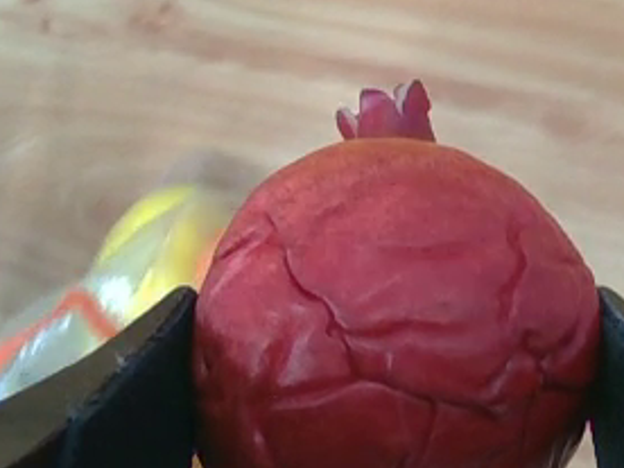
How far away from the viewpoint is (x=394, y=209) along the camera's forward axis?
4.84 inches

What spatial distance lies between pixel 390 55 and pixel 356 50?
0.059 ft

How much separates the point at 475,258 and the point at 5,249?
1.415ft

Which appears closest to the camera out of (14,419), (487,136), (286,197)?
(14,419)

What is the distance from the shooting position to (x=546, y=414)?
4.68 inches

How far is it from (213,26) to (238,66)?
0.028 metres

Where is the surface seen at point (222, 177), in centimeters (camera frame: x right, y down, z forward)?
(-4.4, -2.9, 45.5)

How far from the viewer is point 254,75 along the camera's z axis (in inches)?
17.83

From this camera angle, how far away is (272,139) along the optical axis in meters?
0.446

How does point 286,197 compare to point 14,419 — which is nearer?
point 14,419

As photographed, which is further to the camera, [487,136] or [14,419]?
[487,136]

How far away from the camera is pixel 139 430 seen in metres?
0.109

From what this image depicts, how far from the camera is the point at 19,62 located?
20.23 inches

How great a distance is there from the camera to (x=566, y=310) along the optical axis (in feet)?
0.400

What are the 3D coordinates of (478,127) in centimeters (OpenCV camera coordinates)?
(7.8, -5.0, 40.4)

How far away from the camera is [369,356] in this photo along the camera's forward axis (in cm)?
11.3

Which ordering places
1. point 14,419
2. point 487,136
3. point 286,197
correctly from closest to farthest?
point 14,419
point 286,197
point 487,136

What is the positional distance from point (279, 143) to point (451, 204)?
0.325 meters

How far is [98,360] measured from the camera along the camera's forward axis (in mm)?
112

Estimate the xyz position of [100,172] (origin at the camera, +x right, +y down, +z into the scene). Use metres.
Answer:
(-0.112, -0.034, 0.485)

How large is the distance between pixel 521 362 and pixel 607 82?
0.298 meters

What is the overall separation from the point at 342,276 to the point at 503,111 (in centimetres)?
30.1

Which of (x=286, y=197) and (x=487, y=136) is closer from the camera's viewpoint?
(x=286, y=197)
